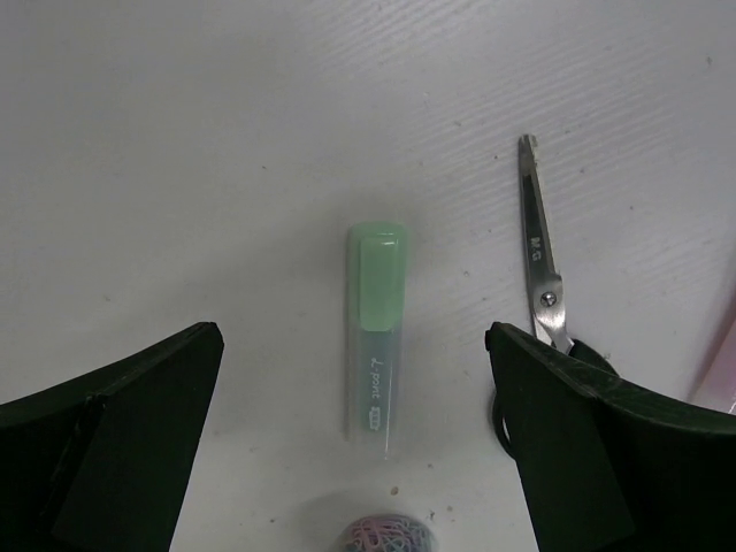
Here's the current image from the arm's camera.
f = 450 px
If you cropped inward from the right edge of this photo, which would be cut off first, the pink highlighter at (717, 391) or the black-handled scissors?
The pink highlighter
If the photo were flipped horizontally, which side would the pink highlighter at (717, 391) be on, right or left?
Left
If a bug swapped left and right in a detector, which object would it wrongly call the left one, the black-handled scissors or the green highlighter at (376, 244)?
The black-handled scissors
